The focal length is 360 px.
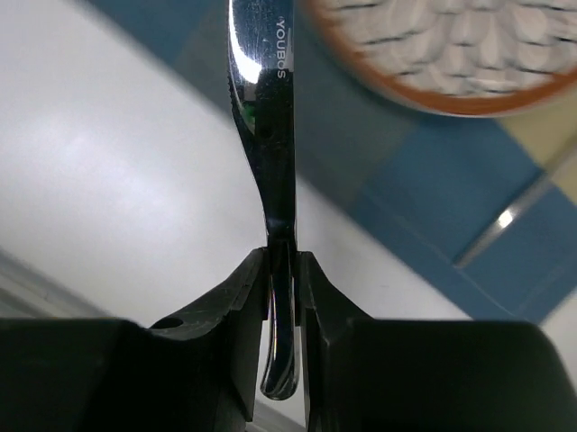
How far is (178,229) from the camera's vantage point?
0.231 meters

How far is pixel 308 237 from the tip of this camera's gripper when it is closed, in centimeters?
9.0

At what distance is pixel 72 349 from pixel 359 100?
0.674ft

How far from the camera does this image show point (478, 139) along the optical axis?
0.732ft

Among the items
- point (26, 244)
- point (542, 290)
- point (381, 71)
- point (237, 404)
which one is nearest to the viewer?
point (237, 404)

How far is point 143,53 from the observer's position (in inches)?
7.83

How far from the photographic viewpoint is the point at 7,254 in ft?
0.759

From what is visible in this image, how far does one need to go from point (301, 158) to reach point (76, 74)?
0.455 feet

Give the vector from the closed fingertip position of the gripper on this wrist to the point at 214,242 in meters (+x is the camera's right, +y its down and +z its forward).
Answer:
(-0.049, 0.000, 0.086)

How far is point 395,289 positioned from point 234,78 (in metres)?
0.196

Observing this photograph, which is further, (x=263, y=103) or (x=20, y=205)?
(x=20, y=205)

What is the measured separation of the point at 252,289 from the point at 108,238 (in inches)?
6.72

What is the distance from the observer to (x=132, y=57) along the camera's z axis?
0.199 metres

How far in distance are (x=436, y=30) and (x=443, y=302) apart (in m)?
0.182

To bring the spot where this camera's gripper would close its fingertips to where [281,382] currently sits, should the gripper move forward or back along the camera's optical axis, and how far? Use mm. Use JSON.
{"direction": "back", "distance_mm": 22}

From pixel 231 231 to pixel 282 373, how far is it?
12.2 centimetres

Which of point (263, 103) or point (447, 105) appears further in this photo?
point (447, 105)

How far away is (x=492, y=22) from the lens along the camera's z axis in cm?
20.1

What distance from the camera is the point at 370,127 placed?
217 millimetres

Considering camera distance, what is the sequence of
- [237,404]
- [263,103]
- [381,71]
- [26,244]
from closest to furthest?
[237,404]
[263,103]
[381,71]
[26,244]

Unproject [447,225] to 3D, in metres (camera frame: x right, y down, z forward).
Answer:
(0.103, 0.008, 0.240)

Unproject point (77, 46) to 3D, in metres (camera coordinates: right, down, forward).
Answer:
(-0.123, -0.094, 0.196)

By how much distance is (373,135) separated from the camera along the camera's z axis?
21.9 cm

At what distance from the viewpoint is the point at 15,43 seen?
19.4cm

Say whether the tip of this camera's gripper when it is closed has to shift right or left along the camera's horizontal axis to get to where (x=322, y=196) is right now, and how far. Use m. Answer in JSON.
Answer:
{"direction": "right", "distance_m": 0.022}

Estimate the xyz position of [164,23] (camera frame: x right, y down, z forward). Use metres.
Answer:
(-0.073, -0.105, 0.194)

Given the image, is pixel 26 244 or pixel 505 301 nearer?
pixel 26 244
